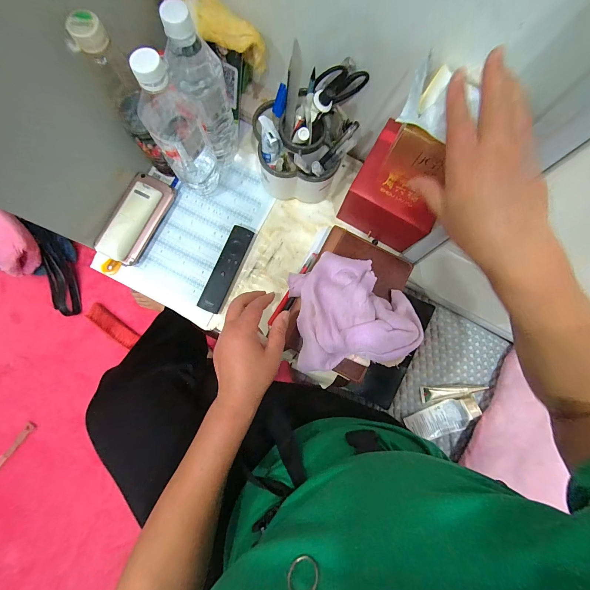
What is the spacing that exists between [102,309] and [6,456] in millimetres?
608

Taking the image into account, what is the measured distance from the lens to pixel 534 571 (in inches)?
5.94

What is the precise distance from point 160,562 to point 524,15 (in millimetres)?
609

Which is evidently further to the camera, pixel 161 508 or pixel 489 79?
pixel 161 508

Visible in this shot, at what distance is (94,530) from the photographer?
0.969 metres

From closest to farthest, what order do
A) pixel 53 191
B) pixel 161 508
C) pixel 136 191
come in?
pixel 161 508 < pixel 53 191 < pixel 136 191

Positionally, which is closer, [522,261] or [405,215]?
[522,261]

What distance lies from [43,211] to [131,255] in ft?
0.385

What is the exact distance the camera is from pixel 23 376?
41.85 inches

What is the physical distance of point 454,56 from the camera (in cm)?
31.3

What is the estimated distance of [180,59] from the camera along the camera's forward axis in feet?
1.032

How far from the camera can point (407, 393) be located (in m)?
0.563

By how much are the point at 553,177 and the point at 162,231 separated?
522 mm

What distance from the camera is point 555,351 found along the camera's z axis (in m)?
0.250

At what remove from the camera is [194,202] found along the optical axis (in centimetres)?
49.1

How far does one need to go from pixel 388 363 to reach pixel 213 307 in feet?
0.952

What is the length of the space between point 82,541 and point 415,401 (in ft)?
4.090

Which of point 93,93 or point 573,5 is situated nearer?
point 573,5

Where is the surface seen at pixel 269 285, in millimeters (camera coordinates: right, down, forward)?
(-44, -17, 479)

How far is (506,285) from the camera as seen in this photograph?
0.779ft

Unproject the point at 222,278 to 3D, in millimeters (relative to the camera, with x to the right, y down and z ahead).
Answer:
(-121, -27, 464)

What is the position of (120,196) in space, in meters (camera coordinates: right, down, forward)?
(-0.299, -0.168, 0.474)

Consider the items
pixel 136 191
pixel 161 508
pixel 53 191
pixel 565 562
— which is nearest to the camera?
pixel 565 562
